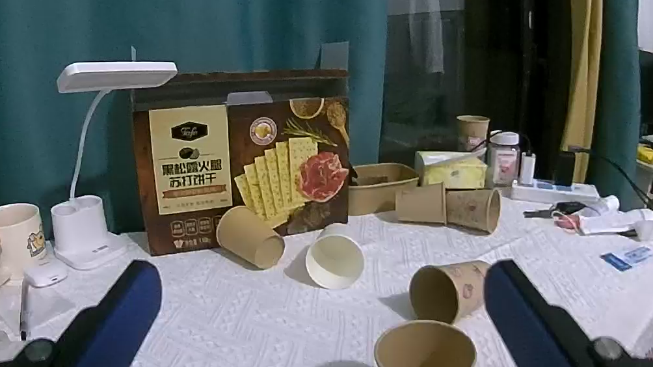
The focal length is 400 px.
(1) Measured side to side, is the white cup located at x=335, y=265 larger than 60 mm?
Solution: Yes
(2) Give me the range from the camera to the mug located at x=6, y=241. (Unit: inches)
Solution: 15.7 in
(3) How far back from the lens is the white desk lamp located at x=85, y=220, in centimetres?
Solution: 50.2 cm
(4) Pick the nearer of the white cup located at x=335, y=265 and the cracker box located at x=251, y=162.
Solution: The white cup
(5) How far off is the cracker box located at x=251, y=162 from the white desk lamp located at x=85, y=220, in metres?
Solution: 0.265 m
